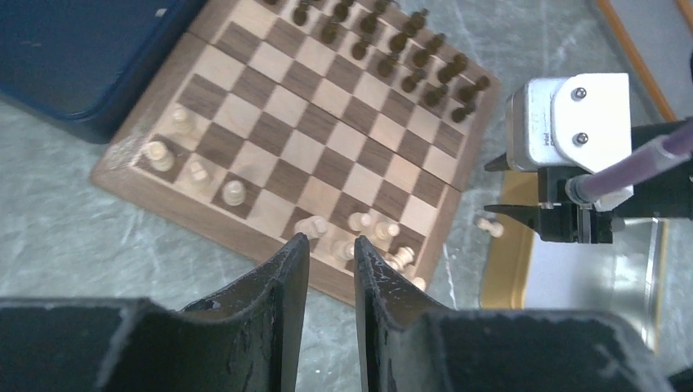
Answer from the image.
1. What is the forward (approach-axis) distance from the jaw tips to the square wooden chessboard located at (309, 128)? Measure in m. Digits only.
0.163
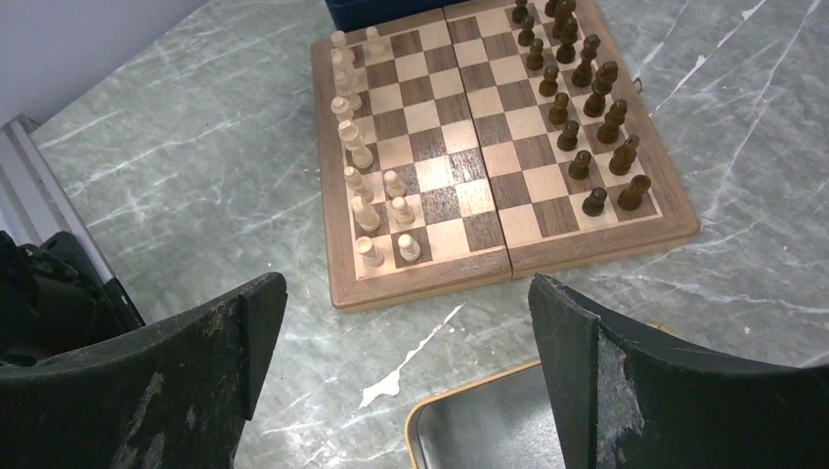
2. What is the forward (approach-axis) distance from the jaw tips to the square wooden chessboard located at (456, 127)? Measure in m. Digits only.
0.233
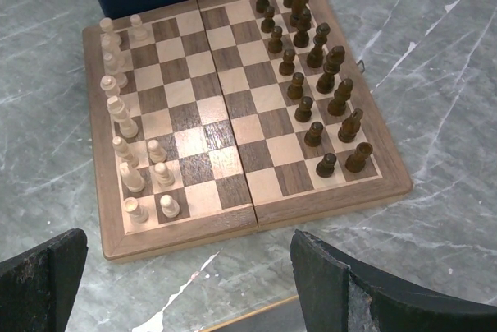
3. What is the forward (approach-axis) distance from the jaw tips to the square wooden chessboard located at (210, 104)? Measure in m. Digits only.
0.227
